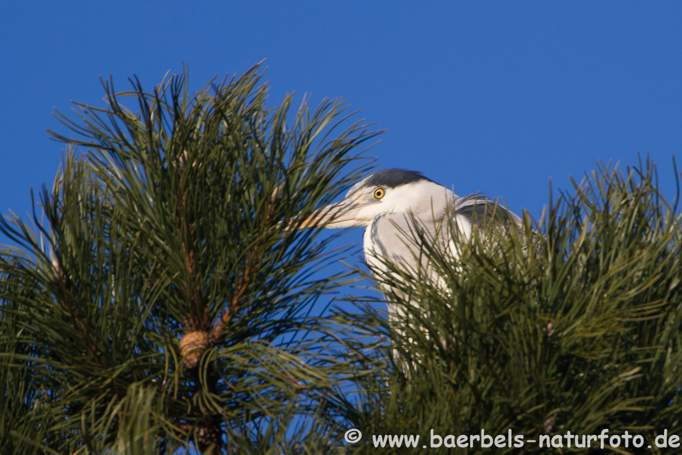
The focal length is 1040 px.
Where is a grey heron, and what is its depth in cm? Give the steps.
Pixel: (408, 220)
Endpoints: (302, 222), (519, 218)
Size in the image = sqrt((519 - 302)^2 + (222 - 218)^2) = 217 px
Real size ≈ 32.0 cm
Depth = focal length * real size / size in the image = 1040 * 32.0 / 217 = 153.4 cm
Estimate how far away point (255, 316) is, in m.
0.972
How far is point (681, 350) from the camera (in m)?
0.919
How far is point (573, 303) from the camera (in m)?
0.917
